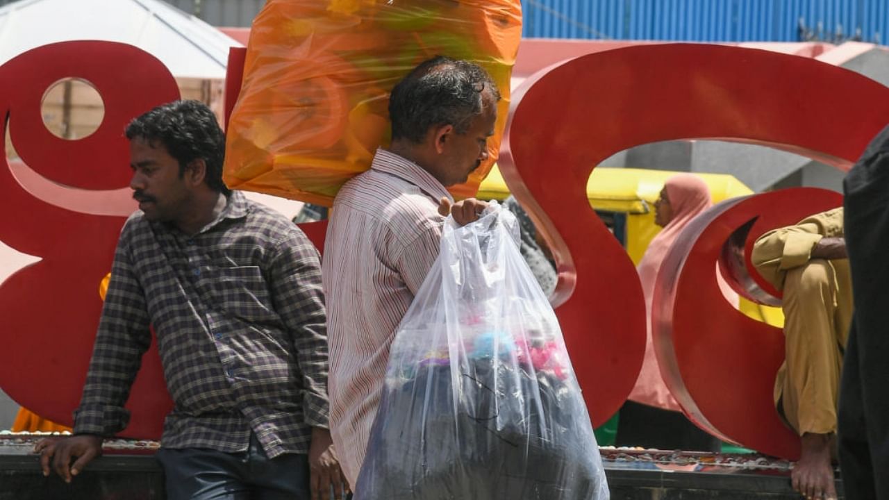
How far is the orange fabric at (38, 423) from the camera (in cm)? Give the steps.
Endpoints: (11, 426), (70, 428)
True span ≈ 25.9 cm
Span in the image = √((70 − 11)² + (428 − 426)²) = 59 px
Focal length ≈ 2570 px
Depth = focal length × true span ÷ span in the image = 2570 × 25.9 ÷ 59 = 1128.2 cm
